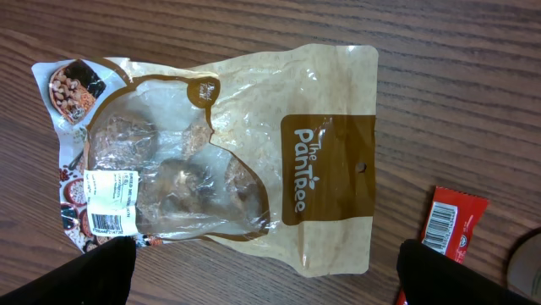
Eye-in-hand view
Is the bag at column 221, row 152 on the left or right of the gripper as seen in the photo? Left.
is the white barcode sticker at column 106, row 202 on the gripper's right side Nope.
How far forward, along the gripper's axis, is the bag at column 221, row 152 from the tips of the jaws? 9.0 centimetres.
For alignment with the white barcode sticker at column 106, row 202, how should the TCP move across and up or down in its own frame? 11.2 centimetres left, then 3.9 centimetres down.
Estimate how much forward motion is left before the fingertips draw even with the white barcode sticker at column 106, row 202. 8.5 centimetres.
